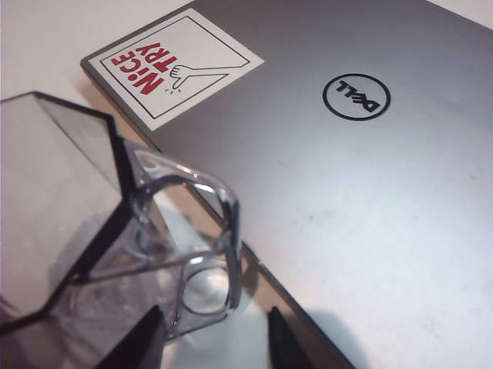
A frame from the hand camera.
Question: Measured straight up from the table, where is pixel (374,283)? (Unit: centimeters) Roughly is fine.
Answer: Its height is 2 cm.

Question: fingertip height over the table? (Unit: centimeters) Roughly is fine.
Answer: The tips are 8 cm up.

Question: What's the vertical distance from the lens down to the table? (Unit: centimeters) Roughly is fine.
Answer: It's 18 cm up.

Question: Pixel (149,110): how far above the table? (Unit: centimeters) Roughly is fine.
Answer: It's 2 cm up.

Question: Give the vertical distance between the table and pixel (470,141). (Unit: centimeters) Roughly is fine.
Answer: Its height is 2 cm.

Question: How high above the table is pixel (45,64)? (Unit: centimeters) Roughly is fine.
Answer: It's 0 cm up.

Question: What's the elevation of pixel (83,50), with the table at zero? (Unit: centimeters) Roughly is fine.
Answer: Its height is 0 cm.

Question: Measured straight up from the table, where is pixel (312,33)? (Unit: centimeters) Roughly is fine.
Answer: Its height is 2 cm.

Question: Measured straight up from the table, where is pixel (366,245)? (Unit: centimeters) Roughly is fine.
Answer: It's 2 cm up.

